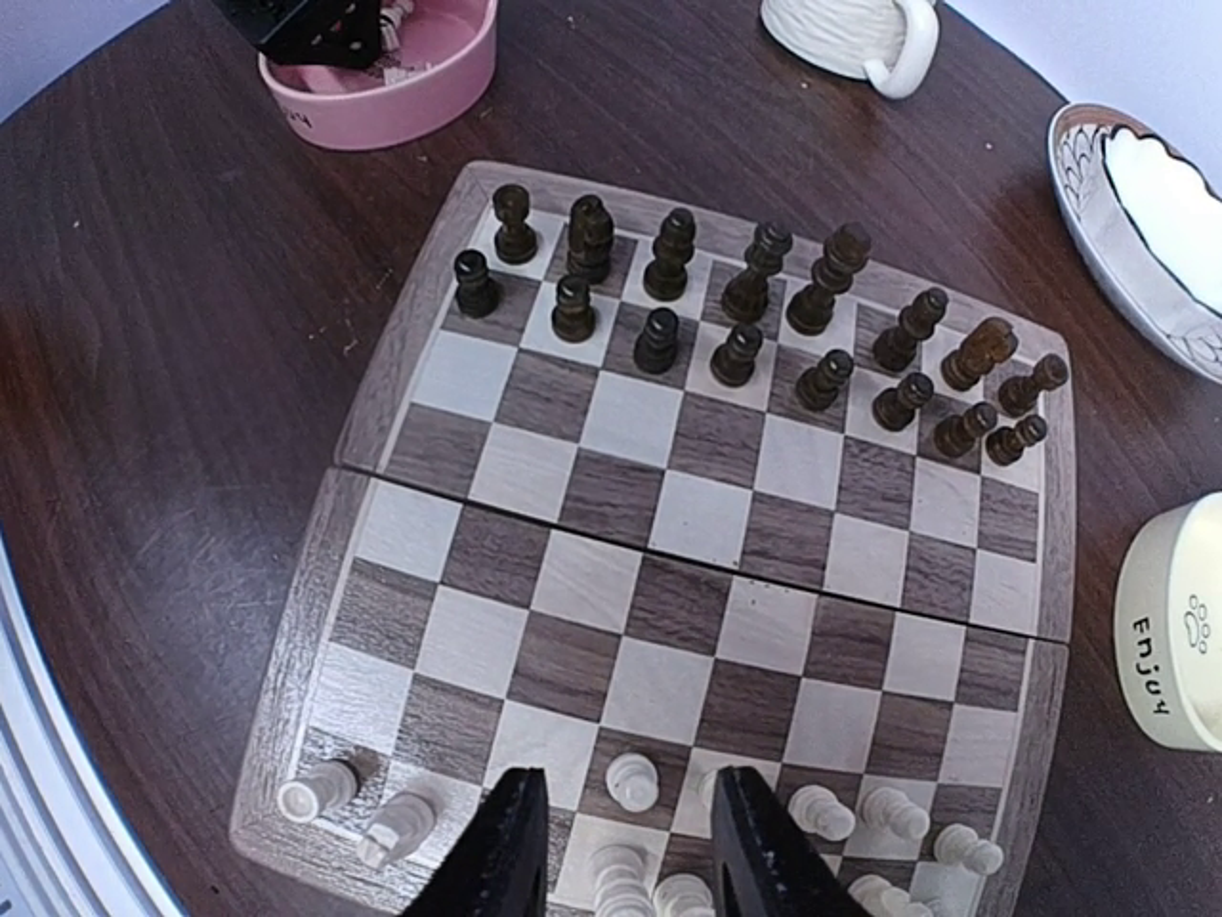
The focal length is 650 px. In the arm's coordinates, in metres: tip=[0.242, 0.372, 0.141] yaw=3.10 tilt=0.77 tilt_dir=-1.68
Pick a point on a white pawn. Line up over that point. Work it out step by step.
White pawn: pixel (632, 778)
Where the gripper would land: (607, 744)
Error right in the image ≈ 0.006 m
Error up in the image ≈ -0.010 m
Image right, in the arm's axes = (cos(yaw), sin(yaw)) = (cos(3.10), sin(3.10)) = (-0.999, 0.042)
Image up, in the arm's axes = (-sin(yaw), cos(yaw)) = (-0.042, -0.999)
Move = error right × image right + error up × image up = 0.006 × (-0.999, 0.042) + (-0.010) × (-0.042, -0.999) = (-0.006, 0.010) m
New position = tip + move = (0.242, 0.372) + (-0.006, 0.010) = (0.236, 0.382) m
Distance to move = √((-0.006)² + 0.010²) = 0.012 m
Already lined up (within 0.02 m)? 0.012 < 0.02, so yes
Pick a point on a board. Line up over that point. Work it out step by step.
Board: pixel (648, 575)
Where the gripper would land: (607, 744)
Error right in the image ≈ 0.013 m
Error up in the image ≈ 0.055 m
Image right, in the arm's axes = (cos(yaw), sin(yaw)) = (cos(3.10), sin(3.10)) = (-0.999, 0.042)
Image up, in the arm's axes = (-sin(yaw), cos(yaw)) = (-0.042, -0.999)
Move = error right × image right + error up × image up = 0.013 × (-0.999, 0.042) + 0.055 × (-0.042, -0.999) = (-0.015, -0.054) m
New position = tip + move = (0.242, 0.372) + (-0.015, -0.054) = (0.227, 0.318) m
Distance to move = √((-0.015)² + (-0.054)²) = 0.056 m
Already lined up (within 0.02 m)? 0.056 ≥ 0.02, so no
